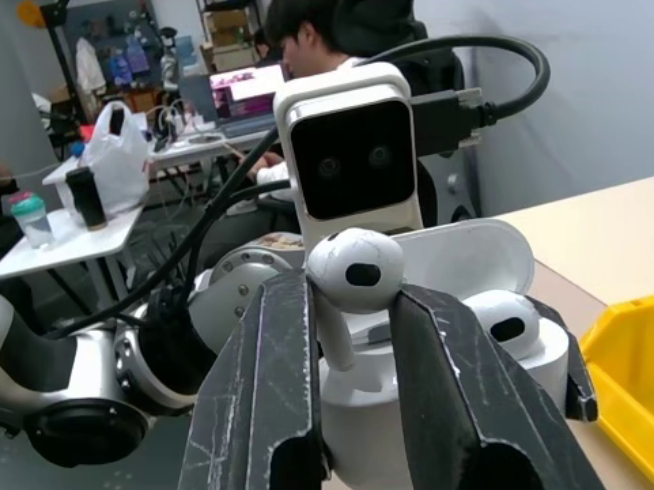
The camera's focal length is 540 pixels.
Which has the larger depth value, the point at (318, 8) or the point at (305, 376)?
=> point at (318, 8)
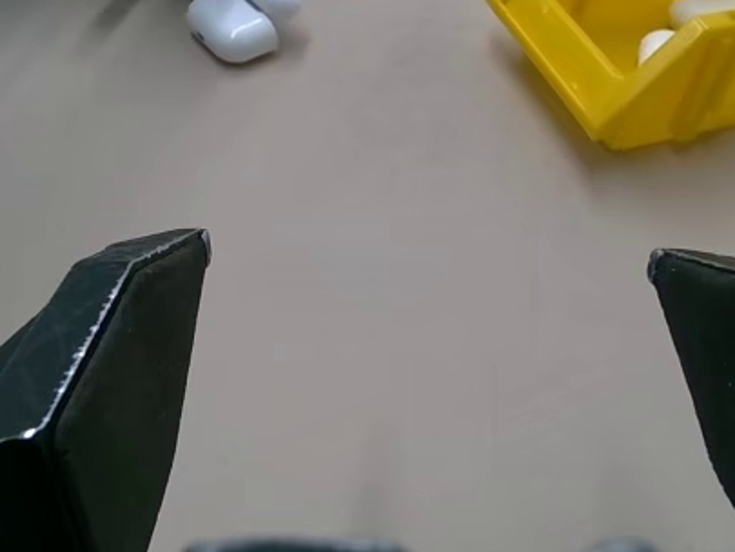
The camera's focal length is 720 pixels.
Which has the larger depth value, the point at (17, 378) or the point at (431, 342)?
=> point at (431, 342)
